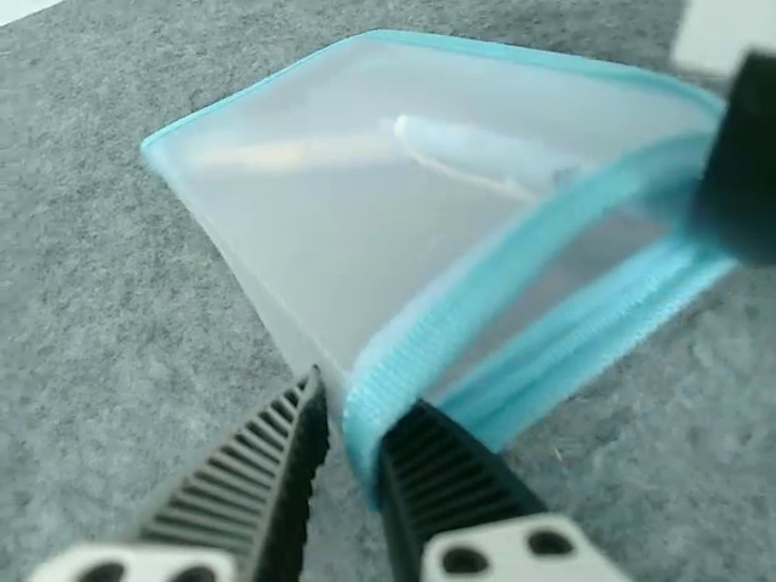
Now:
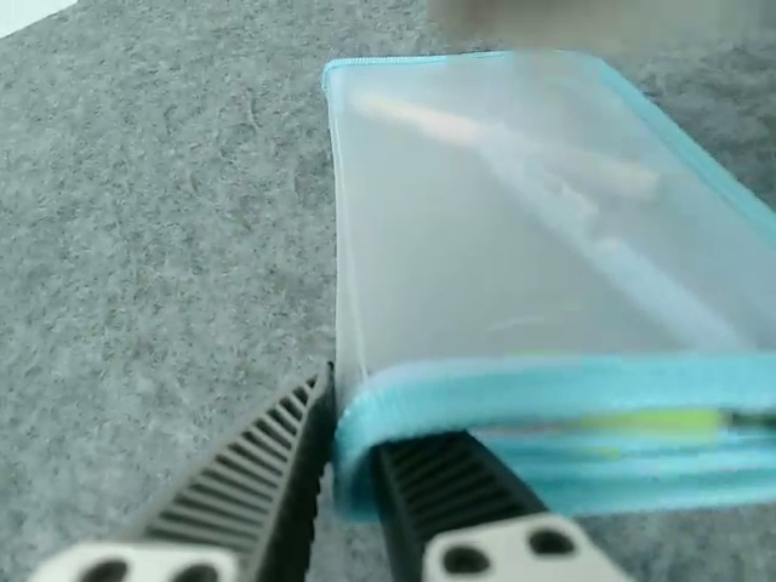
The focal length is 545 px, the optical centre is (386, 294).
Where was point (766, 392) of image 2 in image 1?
moved
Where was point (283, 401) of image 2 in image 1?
on the gripper
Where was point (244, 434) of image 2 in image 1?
on the gripper
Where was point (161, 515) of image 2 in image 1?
on the gripper
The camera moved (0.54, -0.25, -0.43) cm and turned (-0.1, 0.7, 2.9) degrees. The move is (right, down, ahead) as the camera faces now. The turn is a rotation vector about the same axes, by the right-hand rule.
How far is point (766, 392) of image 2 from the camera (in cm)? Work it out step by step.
Same point in image 1: it moved, so can't triangulate
Depth by eye ≈ 10.5 cm
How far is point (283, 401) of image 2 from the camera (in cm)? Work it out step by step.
Same point in image 1: it moves with the camera, so can't triangulate
Depth by eye ≈ 11.1 cm
